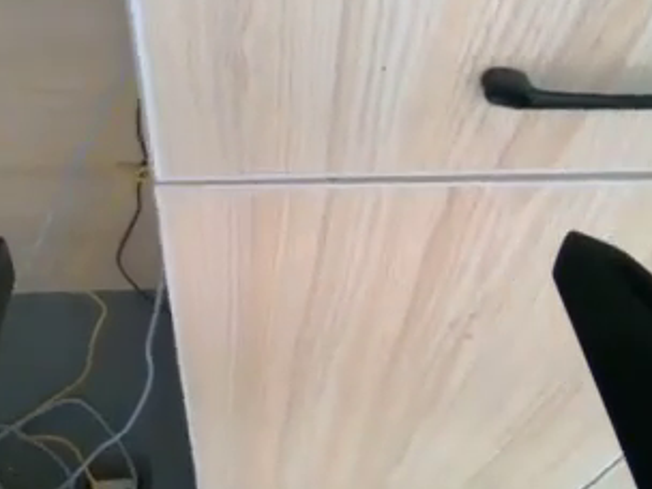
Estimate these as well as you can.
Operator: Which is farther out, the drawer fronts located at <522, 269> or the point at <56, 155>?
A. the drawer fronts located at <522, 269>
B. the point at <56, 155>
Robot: B.
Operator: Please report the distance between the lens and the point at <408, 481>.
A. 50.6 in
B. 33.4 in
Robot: B.
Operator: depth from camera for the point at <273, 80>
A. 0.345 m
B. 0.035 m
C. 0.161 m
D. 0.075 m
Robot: A.
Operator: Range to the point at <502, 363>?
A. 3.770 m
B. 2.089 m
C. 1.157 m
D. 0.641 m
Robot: D.
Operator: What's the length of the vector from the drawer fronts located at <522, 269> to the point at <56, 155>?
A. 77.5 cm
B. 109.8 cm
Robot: A.
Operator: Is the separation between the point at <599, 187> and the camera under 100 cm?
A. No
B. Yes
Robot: B.
